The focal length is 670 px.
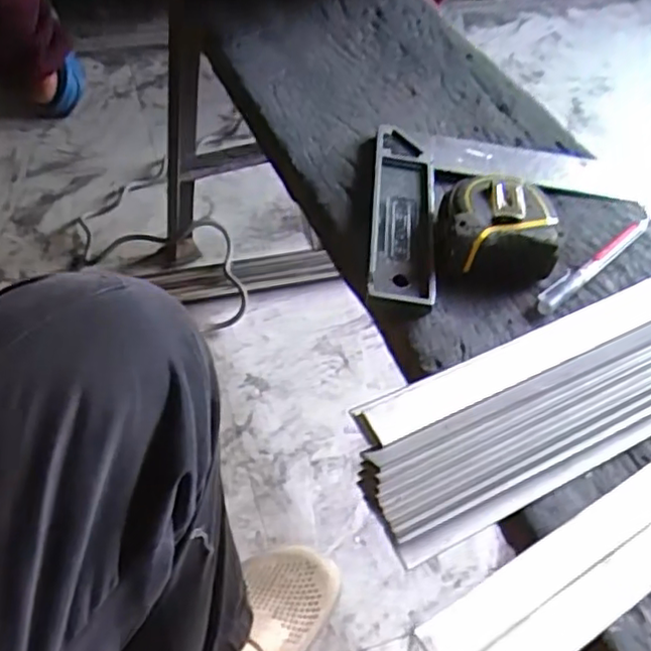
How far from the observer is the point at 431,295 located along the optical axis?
0.442 metres

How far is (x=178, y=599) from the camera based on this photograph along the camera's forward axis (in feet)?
1.354

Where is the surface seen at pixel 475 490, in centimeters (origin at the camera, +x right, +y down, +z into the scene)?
(8.2, 9.0, 36.8)

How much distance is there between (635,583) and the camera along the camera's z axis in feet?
1.164

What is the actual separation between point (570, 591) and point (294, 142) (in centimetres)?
37.7

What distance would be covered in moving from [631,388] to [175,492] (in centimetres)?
27.8

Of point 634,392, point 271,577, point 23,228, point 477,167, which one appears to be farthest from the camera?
point 23,228

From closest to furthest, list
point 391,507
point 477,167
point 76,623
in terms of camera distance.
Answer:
point 76,623 → point 391,507 → point 477,167

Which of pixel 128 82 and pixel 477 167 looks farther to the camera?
pixel 128 82

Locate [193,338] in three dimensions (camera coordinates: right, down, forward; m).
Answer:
(-0.069, 0.007, 0.352)

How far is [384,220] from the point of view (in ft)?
1.586

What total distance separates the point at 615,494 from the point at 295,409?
19.97 inches

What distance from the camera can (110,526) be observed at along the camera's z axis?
1.037 feet

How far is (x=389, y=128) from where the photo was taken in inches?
21.24

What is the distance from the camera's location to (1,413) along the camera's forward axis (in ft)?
0.941

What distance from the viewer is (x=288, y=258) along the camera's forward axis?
3.127 feet

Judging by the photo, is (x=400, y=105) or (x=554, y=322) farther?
(x=400, y=105)

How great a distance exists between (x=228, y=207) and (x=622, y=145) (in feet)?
2.399

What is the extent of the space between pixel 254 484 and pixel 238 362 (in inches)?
6.65

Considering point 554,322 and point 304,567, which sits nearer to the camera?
point 554,322

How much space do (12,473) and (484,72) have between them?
518 mm

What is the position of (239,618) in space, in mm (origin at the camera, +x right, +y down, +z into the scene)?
(-69, 233, 534)

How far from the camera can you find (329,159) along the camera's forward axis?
20.88 inches
